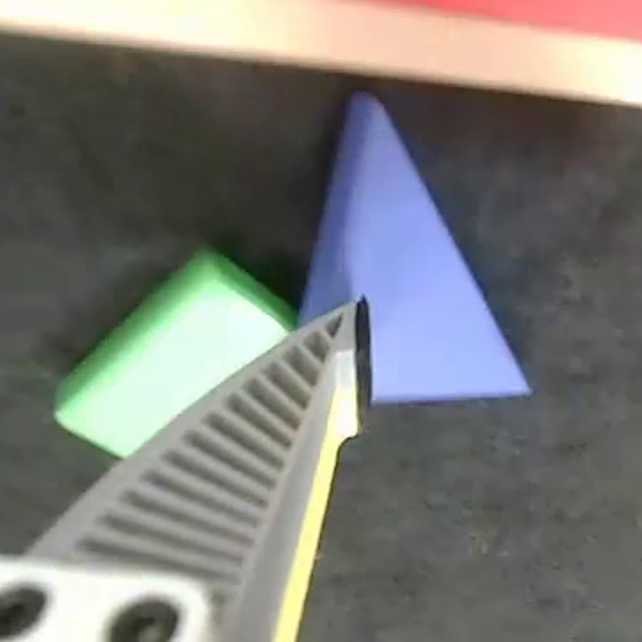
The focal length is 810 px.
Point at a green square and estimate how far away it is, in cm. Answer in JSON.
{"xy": [207, 322], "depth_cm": 12.5}
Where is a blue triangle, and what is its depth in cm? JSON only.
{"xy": [385, 246], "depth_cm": 12.7}
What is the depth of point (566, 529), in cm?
18.0
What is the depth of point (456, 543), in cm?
17.4
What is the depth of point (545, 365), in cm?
15.7
